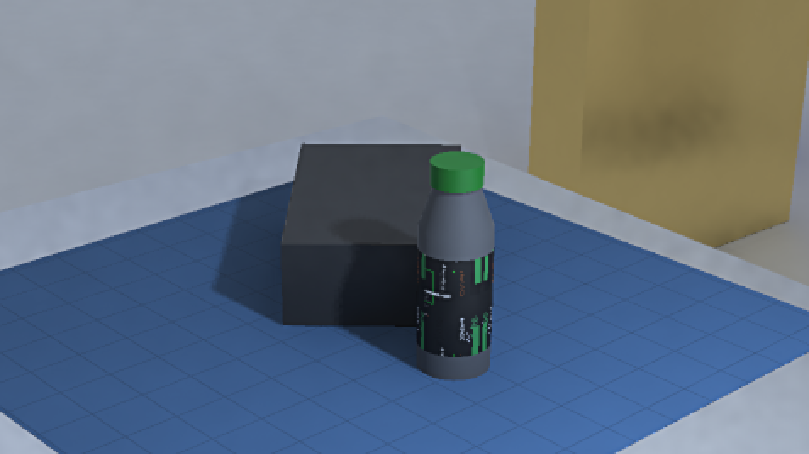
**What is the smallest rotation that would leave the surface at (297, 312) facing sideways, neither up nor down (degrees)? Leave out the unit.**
0

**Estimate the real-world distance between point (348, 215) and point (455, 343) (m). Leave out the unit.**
0.133

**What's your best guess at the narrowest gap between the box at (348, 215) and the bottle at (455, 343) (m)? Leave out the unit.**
0.025

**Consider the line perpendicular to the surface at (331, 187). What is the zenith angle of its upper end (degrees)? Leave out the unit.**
0

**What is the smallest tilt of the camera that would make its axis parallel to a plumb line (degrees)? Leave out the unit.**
68

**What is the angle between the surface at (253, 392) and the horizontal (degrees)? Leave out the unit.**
0

